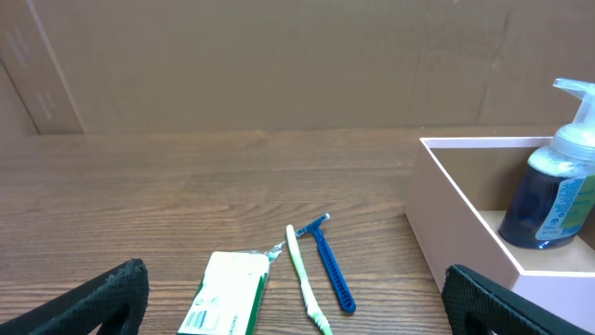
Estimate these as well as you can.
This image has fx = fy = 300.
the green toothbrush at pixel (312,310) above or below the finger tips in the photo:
Below
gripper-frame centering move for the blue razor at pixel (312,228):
Right: 17 mm and down: 143 mm
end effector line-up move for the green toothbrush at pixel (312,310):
Right: 13 mm and down: 150 mm
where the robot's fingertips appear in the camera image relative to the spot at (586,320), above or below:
Above
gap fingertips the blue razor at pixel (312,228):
257 mm
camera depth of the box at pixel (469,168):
345 mm
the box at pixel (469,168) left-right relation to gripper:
Right
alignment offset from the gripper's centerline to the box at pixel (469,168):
Right: 197 mm and down: 80 mm
